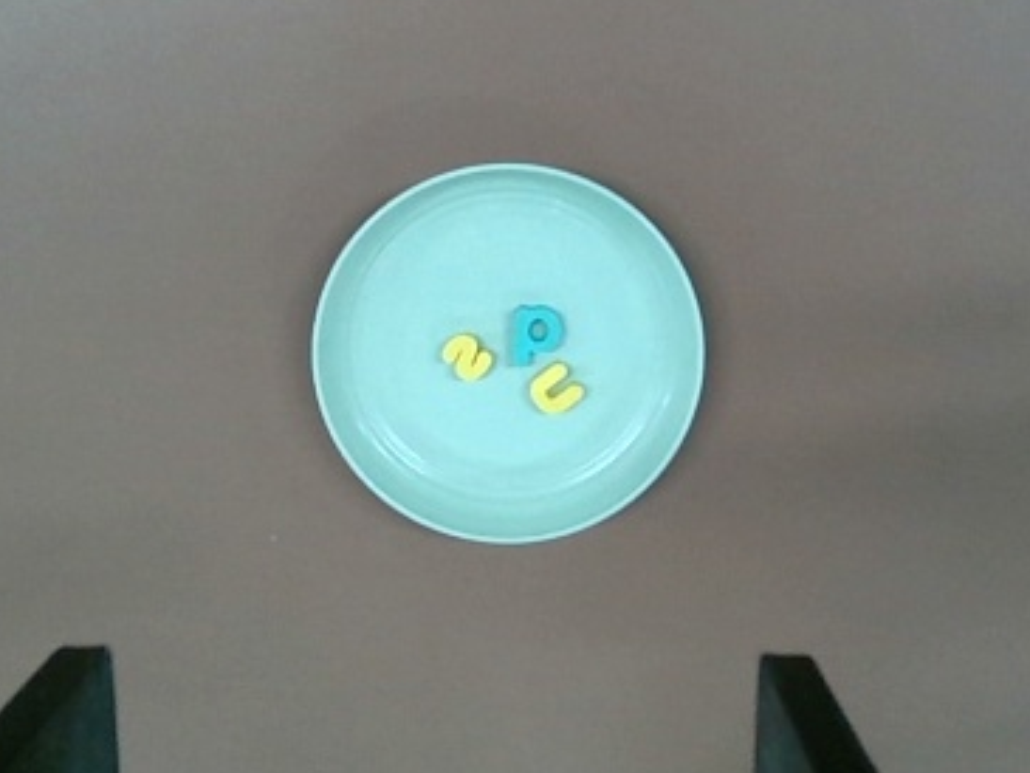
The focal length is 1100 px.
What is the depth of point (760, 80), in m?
0.55
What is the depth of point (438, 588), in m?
0.60
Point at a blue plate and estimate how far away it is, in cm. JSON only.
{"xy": [526, 260], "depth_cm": 56.3}
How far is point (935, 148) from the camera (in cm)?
55.7
